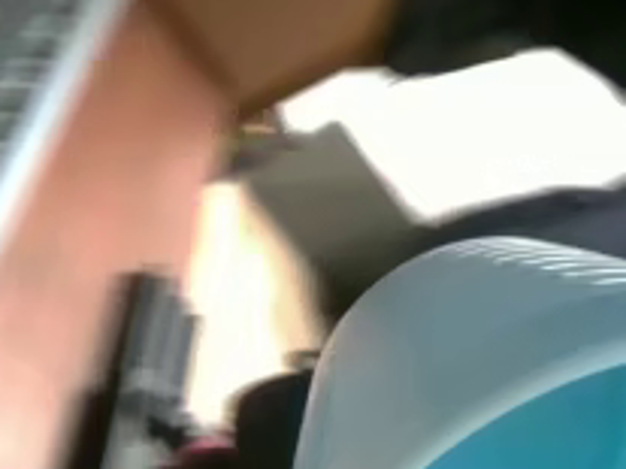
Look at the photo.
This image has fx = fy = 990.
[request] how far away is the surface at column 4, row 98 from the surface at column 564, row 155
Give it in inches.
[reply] 94 inches.
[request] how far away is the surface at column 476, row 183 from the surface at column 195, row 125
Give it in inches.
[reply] 82 inches.
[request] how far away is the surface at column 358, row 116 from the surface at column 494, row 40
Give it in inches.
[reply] 102 inches.
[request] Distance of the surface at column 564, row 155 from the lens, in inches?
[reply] 109 inches.
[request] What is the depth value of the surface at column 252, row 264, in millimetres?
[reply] 2765 millimetres.
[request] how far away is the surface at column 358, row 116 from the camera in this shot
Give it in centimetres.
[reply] 276 centimetres.
